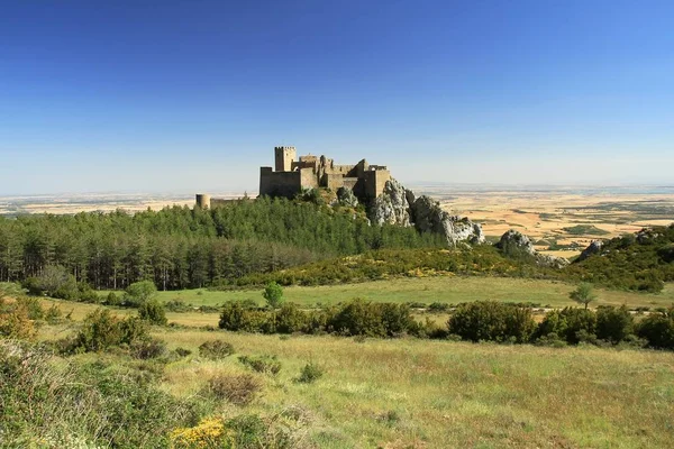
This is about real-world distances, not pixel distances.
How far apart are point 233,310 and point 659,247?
196ft

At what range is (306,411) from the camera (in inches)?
369

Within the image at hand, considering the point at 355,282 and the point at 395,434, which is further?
the point at 355,282

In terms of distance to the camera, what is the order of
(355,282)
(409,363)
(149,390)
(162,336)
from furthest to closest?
(355,282) → (162,336) → (409,363) → (149,390)

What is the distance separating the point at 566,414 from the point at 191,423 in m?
9.49

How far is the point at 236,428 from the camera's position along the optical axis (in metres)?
6.95

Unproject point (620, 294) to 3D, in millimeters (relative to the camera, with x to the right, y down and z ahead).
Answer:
(28266, 6997, 44406)

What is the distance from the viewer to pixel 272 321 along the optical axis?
28406mm

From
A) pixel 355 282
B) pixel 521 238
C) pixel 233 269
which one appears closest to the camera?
pixel 355 282

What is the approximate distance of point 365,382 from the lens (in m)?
14.7

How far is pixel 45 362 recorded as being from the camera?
7.22 meters

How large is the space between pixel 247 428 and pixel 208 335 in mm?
18970

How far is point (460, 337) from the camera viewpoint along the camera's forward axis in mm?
24875

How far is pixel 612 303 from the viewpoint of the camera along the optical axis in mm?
39969

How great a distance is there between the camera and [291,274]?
181ft

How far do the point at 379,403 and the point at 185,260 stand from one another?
5468 cm

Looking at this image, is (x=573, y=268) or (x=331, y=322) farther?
(x=573, y=268)

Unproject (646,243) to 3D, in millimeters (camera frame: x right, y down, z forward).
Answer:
(44796, 2683, 64500)

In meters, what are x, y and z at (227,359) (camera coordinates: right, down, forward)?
(-4.27, 5.27, 17.36)

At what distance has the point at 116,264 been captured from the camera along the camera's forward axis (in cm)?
5881

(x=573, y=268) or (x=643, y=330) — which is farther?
(x=573, y=268)

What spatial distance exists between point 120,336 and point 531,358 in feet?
56.4

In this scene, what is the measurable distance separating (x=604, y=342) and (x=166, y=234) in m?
61.5
